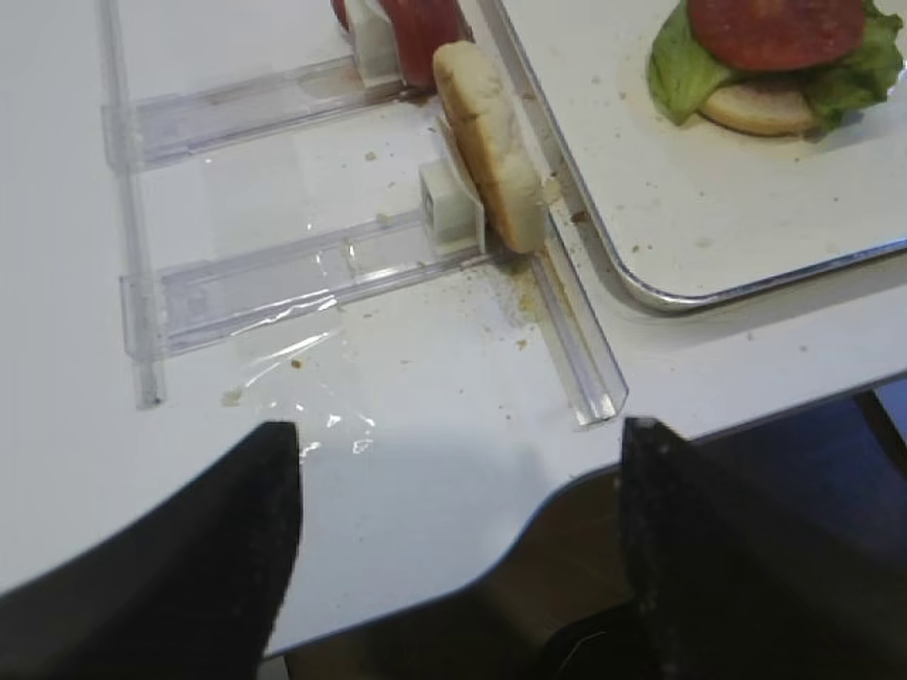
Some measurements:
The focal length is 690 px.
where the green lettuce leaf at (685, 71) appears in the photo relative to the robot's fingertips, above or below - Above.
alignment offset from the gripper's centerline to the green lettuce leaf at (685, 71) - Right: 10.9 cm and up: 5.3 cm.
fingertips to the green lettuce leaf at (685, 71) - 26.9 cm.
